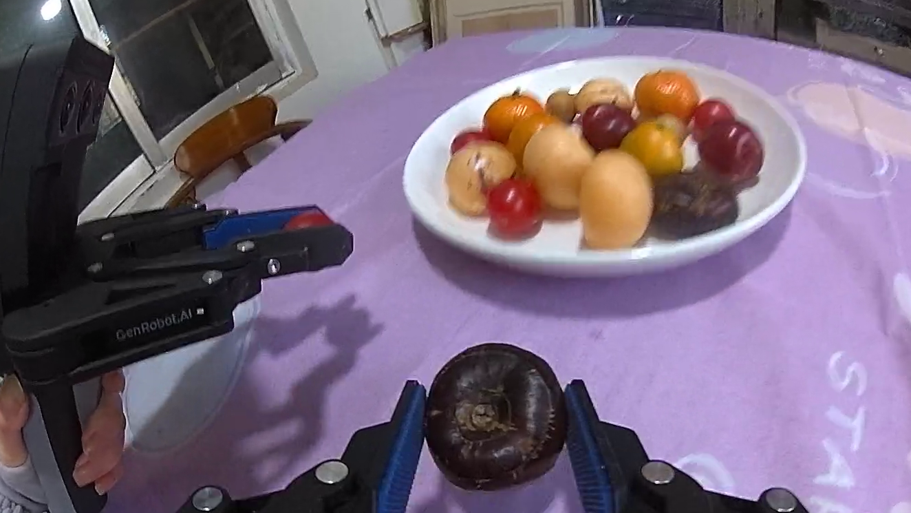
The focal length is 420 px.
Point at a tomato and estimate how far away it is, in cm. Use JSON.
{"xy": [512, 200], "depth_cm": 21.5}
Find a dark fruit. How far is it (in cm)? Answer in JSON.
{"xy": [497, 423], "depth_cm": 10.8}
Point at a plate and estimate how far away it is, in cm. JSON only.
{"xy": [554, 253], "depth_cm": 17.2}
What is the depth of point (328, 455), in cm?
17.5
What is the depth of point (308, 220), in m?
0.179
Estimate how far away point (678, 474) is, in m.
0.075
